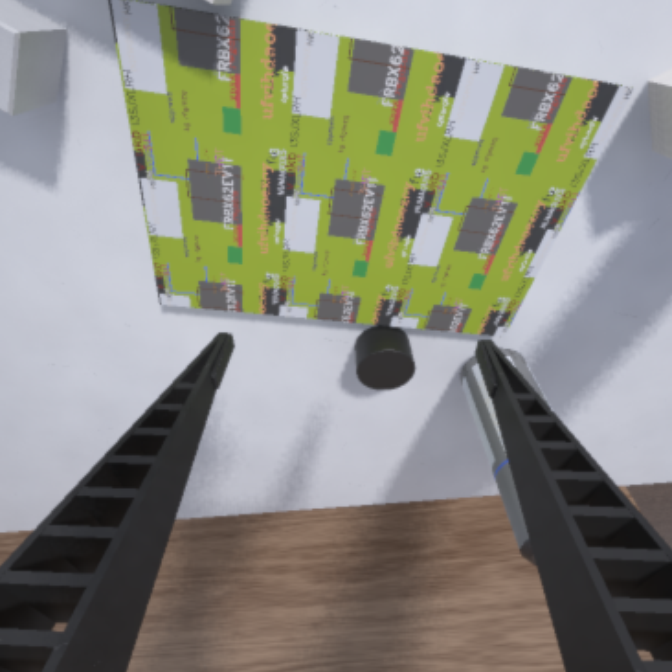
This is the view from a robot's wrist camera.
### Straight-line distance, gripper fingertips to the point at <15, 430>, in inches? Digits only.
15.4

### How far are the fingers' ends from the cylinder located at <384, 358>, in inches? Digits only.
5.9

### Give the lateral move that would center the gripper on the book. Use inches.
left by 0.2

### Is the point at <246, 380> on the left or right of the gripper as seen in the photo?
left

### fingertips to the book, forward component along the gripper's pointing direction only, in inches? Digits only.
4.4

